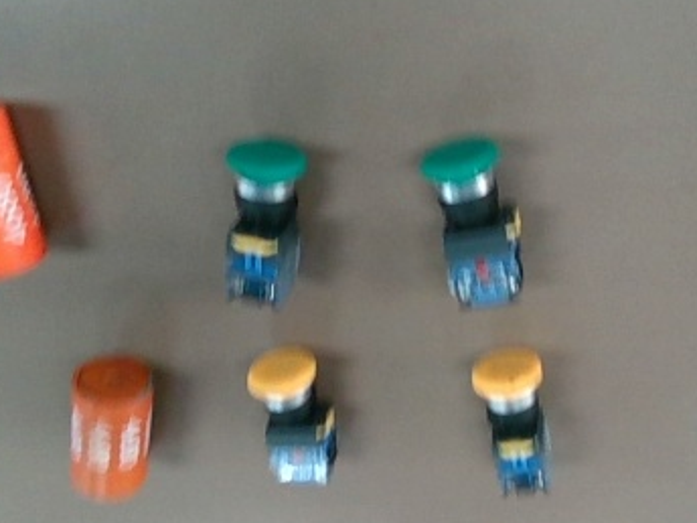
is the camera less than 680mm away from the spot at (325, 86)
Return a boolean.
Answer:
true
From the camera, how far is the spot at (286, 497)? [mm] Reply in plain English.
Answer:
About 524mm from the camera.
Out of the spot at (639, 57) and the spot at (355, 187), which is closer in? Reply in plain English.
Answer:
The spot at (639, 57) is in front.
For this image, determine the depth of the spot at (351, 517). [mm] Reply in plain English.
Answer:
Looks like 519mm.
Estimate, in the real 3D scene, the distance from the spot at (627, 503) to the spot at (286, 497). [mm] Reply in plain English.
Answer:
About 224mm.
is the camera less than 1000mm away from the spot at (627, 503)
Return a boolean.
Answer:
true
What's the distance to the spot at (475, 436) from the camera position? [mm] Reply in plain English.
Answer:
Estimated at 466mm.
